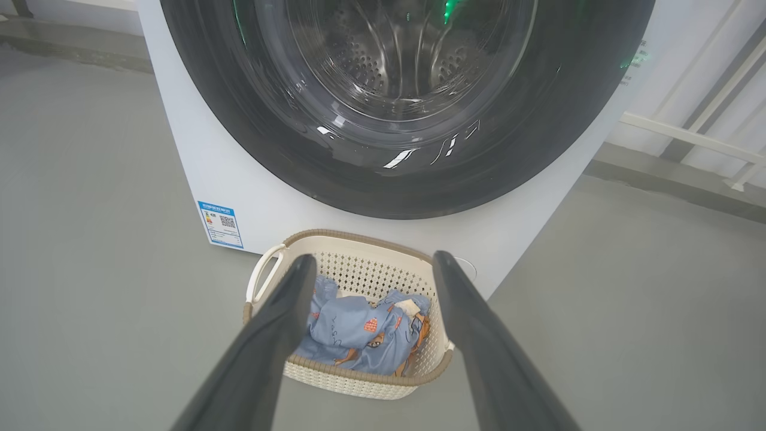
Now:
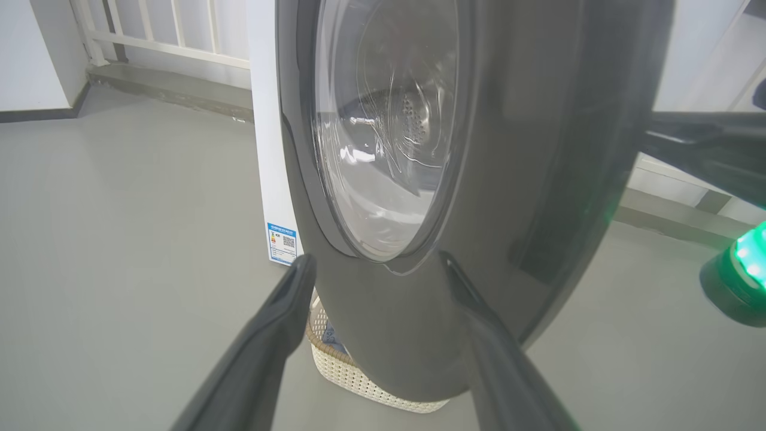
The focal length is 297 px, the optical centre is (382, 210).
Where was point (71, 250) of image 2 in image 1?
out of view
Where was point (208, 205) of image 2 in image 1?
[135, 182]
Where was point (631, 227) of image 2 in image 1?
[598, 180]
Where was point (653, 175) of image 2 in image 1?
[624, 126]
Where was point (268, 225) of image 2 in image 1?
[199, 203]
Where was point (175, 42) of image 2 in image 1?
out of view
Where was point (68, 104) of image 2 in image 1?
out of view
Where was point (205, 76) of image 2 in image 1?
[126, 29]
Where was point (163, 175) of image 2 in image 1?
[79, 150]
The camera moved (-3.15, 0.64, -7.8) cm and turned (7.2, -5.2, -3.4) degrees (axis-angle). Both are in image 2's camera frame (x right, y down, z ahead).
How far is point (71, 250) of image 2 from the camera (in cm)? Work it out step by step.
In image 1: out of view, so can't triangulate
Estimated depth ~ 61.5 cm
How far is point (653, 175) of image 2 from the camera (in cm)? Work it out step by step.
In image 1: (624, 126)
Lens distortion: too large to triangulate
Estimated depth ~ 119.1 cm
